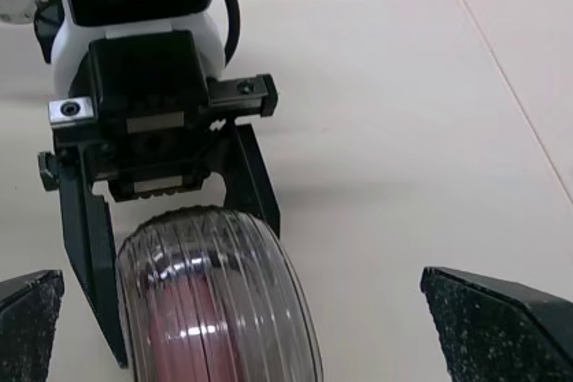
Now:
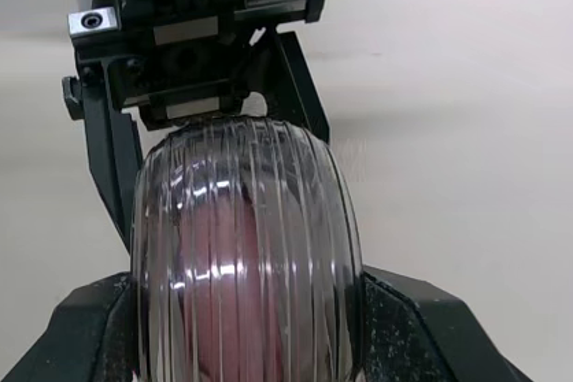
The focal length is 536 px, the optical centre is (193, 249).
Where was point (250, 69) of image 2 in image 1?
[211, 153]
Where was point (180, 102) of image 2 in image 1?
[146, 179]
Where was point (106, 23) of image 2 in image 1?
[83, 112]
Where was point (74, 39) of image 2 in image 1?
[53, 124]
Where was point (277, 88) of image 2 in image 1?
[234, 171]
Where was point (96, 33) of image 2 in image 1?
[74, 120]
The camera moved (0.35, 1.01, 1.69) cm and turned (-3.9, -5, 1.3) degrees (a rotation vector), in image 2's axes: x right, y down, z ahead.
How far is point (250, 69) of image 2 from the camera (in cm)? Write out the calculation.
Match in image 1: (211, 153)
Lens distortion: small
Corrected for the turn = (211, 153) rotated by (3.9, 5, -1.3) degrees = (256, 113)
Shift in y = 113 − 69 = 44 px
Pixels from centre = 113 − 249 = -136 px
Depth = (focal length × move down − pixels from centre × move ahead) ÷ shift = (536 × 1.01 − (-136) × 1.69) ÷ 44 = (541.36 − (-229.84)) ÷ 44 = 771.2 ÷ 44 = 17.5 cm
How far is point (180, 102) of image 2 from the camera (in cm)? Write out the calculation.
Match in image 1: (146, 179)
Lens distortion: small
Corrected for the turn = (146, 179) rotated by (3.9, 5, -1.3) degrees = (191, 142)
Shift in y = 142 − 102 = 40 px
Pixels from centre = 142 − 249 = -107 px
Depth = (focal length × move down − pixels from centre × move ahead) ÷ shift = (536 × 1.01 − (-107) × 1.69) ÷ 40 = (541.36 − (-180.83)) ÷ 40 = 722.19 ÷ 40 = 18.1 cm
